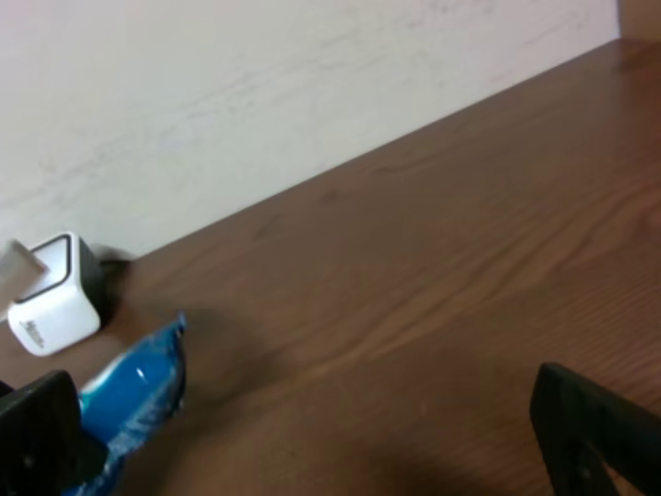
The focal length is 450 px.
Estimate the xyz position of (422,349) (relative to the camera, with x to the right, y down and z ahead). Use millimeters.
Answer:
(63, 70, 315)

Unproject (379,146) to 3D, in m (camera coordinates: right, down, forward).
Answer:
(0.067, -0.141, 0.628)

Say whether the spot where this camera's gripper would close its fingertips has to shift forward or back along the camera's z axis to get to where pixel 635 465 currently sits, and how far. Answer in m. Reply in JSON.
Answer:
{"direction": "back", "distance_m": 0.024}

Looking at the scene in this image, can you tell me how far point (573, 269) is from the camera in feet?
1.076

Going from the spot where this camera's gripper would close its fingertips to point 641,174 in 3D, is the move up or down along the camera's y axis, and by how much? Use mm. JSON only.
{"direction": "up", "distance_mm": 96}

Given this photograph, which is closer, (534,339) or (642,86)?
(534,339)

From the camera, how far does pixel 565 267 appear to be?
332 millimetres

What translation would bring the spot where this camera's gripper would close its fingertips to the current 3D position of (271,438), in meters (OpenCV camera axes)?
(-0.032, 0.093, 0.201)

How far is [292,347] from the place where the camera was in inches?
14.19

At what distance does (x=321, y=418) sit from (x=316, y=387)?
1.05 inches

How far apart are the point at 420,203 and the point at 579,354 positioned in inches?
9.17

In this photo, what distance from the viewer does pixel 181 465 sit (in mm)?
303

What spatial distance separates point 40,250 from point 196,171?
0.695ft

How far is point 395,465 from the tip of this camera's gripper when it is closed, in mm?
187

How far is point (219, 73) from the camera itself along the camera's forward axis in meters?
0.533

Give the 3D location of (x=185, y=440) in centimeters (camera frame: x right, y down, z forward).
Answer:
(-10.7, 14.1, 32.0)

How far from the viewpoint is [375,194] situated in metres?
0.520

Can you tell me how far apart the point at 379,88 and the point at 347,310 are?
343 millimetres

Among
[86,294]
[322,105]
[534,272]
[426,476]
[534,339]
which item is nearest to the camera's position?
[426,476]

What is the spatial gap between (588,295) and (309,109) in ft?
1.309

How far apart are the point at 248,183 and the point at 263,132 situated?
0.237ft

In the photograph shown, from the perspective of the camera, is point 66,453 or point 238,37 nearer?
point 66,453

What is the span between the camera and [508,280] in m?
0.341

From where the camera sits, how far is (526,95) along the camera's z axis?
595 mm

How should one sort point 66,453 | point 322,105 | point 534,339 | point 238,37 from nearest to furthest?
point 66,453 < point 534,339 < point 238,37 < point 322,105

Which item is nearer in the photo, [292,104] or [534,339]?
[534,339]

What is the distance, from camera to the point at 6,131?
50.0 cm
